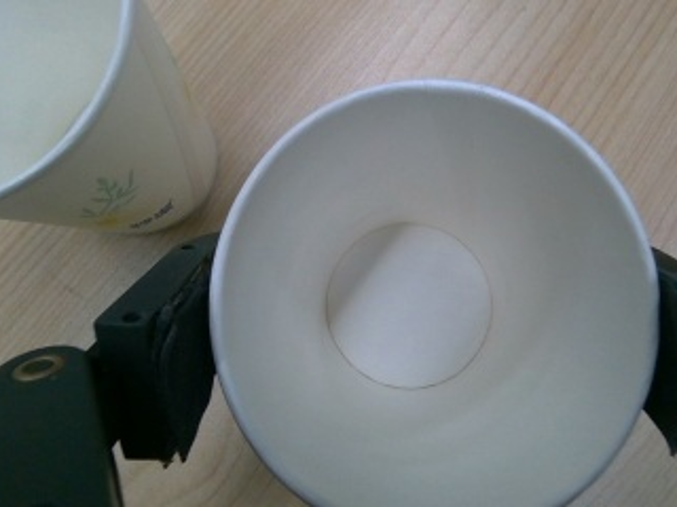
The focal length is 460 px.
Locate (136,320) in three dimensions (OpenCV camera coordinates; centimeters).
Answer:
(-2.9, 1.0, 6.8)

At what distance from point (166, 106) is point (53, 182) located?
0.103 ft

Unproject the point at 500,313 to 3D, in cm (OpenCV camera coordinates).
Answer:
(4.5, 1.7, 12.6)

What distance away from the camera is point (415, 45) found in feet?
0.533

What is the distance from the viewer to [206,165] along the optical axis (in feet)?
0.488

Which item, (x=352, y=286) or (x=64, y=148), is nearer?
(x=64, y=148)

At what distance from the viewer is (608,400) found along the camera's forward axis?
7.6 cm

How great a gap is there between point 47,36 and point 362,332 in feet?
0.408

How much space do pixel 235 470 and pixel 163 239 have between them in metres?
0.079

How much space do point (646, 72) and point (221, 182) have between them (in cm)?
15.4

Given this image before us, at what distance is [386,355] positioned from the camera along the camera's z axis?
0.138 meters

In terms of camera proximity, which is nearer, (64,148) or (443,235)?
(64,148)

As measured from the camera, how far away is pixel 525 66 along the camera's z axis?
0.159 m

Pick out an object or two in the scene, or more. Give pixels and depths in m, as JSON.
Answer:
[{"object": "upright white paper cup", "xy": [432, 317], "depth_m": 0.139}]

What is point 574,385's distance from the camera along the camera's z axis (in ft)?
0.276

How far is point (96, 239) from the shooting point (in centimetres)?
16.0

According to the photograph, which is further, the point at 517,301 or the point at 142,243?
the point at 142,243

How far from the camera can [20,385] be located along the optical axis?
62 millimetres
